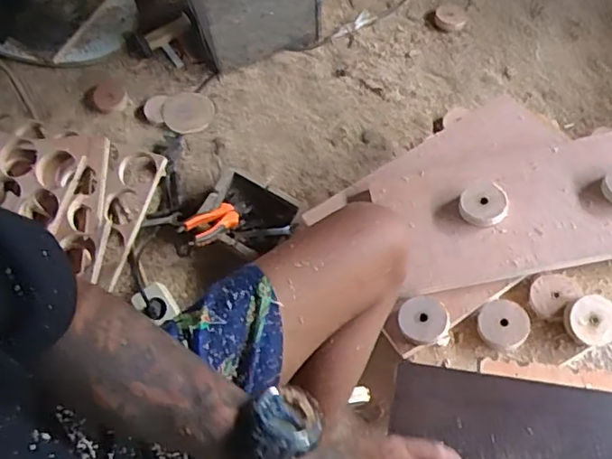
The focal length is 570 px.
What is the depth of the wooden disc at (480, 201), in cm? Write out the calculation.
Edges: (458, 204), (508, 204)
Actual size ~ 6.9 cm
Size in the image = 508 - 458 = 50 px
Depth = focal length * actual size / size in the image = 570 * 6.9 / 50 = 78.7 cm
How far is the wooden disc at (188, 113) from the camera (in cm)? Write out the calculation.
Edges: (161, 112), (216, 112)
Actual size ~ 10.8 cm
Size in the image = 216 - 161 = 55 px
Depth = focal length * actual size / size in the image = 570 * 10.8 / 55 = 111.9 cm
